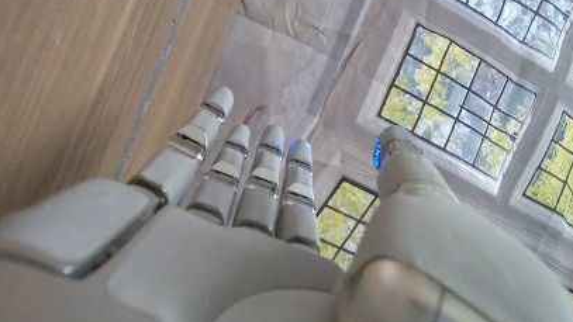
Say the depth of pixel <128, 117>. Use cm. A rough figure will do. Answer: 24 centimeters.
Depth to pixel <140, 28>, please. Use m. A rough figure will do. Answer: 0.20 meters.
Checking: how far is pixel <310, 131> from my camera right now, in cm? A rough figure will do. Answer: 54 centimeters.
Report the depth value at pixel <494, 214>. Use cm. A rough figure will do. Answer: 61 centimeters.
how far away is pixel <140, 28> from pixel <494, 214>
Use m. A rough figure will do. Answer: 0.66 meters.
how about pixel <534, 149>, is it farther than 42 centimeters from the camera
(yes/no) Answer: Yes.
